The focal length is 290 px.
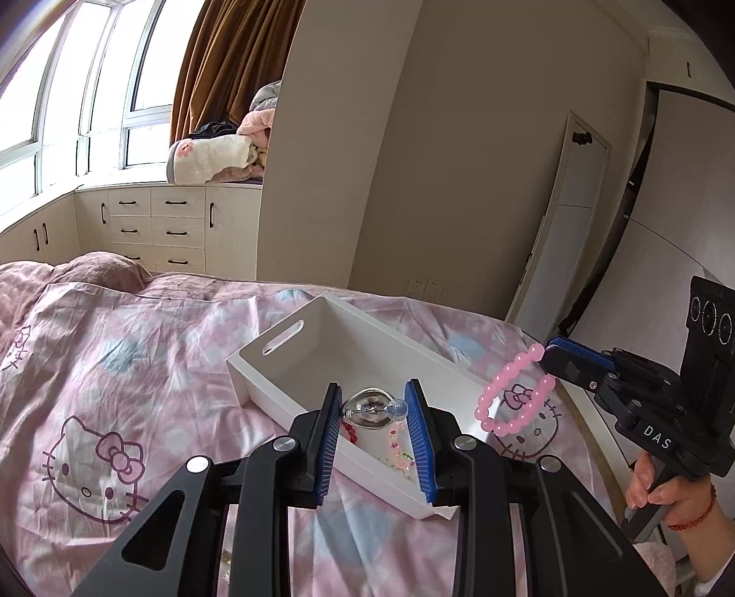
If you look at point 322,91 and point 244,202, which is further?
point 244,202

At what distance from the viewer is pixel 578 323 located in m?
1.42

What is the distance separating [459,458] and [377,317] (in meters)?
0.49

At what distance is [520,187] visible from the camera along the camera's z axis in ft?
3.57

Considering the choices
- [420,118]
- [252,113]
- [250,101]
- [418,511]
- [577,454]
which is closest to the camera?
[418,511]

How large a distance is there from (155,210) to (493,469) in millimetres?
1691

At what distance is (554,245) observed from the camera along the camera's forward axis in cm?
122.3

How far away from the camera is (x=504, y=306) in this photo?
1426 mm

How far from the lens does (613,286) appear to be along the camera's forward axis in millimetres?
1189

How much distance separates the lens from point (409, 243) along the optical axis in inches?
47.37

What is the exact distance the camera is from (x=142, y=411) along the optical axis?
27.3 cm

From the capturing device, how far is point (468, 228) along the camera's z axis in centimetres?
118.7

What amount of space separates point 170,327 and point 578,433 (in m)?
0.75

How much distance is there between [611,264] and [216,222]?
2.18 m

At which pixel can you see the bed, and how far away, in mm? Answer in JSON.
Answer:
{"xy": [132, 361], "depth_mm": 321}

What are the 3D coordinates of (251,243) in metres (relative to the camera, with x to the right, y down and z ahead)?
(-0.579, -0.285, 1.346)

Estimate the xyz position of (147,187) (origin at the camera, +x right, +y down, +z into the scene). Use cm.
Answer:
(-114.4, -60.6, 109.9)

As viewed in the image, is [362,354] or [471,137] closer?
[362,354]
